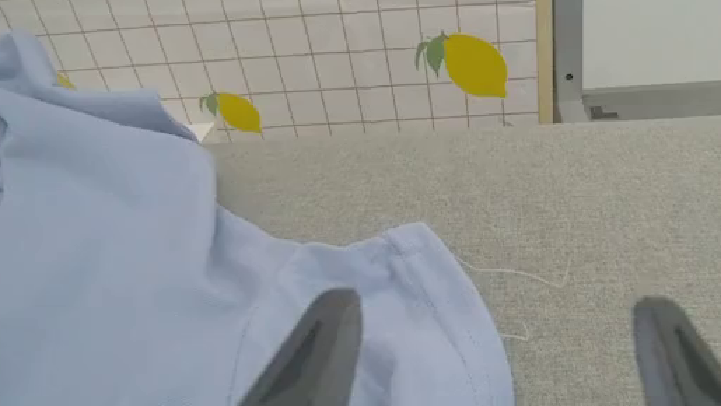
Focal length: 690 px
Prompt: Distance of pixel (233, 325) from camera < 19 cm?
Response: No

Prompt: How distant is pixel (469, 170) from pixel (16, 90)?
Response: Approx. 26 cm

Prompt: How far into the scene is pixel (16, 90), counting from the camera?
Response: Approx. 43 cm

